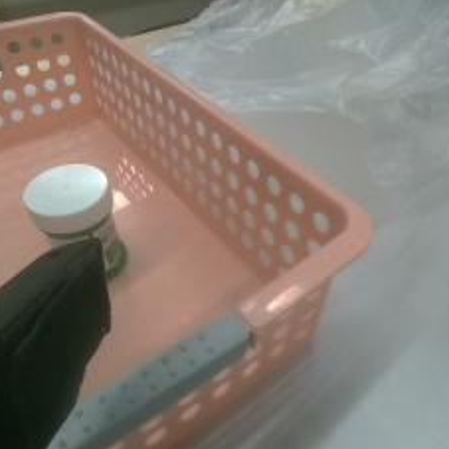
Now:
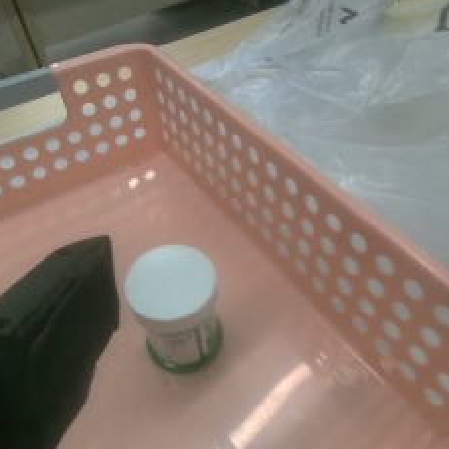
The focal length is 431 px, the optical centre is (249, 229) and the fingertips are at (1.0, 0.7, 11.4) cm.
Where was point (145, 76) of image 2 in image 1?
[78, 43]
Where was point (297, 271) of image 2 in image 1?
[201, 205]
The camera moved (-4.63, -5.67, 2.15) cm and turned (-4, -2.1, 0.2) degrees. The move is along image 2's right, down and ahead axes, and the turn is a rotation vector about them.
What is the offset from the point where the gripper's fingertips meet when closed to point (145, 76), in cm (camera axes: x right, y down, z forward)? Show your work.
In image 1: (78, 43)
Lens distortion: small
With the camera's turn undone = (78, 43) rotated by (4, 2.1, -0.2) degrees = (90, 10)
Disparity in y = 10 - 76 = -66 px
Pixels from centre = 10 - 229 = -219 px
Depth = (focal length * move down - pixels from centre * move ahead) / disparity = (431 * (-5.67) - (-219) * 2.15) / (-66) = (-2443.77 - (-470.85)) / (-66) = -1972.92 / (-66) = 29.9 cm
Right of the camera: about -7.3 cm
Down from the camera: about -10.7 cm
From the fingertips = (right, down, depth) - fingertips = (-7.3, -10.7, 29.9) - (1.0, 0.7, 11.4) = (-8.3, -11.4, 18.5) cm
Is that point where the fingertips would close? no
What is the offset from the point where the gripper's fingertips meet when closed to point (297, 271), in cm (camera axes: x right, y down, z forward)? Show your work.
In image 1: (201, 205)
Lens distortion: small
With the camera's turn undone = (201, 205) rotated by (4, 2.1, -0.2) degrees = (217, 175)
Disparity in y = 175 - 271 = -96 px
Pixels from centre = 175 - 229 = -54 px
Depth = (focal length * move down - pixels from centre * move ahead) / disparity = (431 * (-5.67) - (-54) * 2.15) / (-96) = (-2443.77 - (-116.1)) / (-96) = -2327.67 / (-96) = 24.2 cm
Right of the camera = (x - centre x) * depth / focal length = (297 - 249) * 24.2 / 431 = 2.7 cm
Down from the camera = (y - centre y) * depth / focal length = (271 - 229) * 24.2 / 431 = 2.4 cm
From the fingertips = (right, down, depth) - fingertips = (2.7, 2.4, 24.2) - (1.0, 0.7, 11.4) = (1.7, 1.7, 12.8) cm
Is that point where the fingertips would close? no
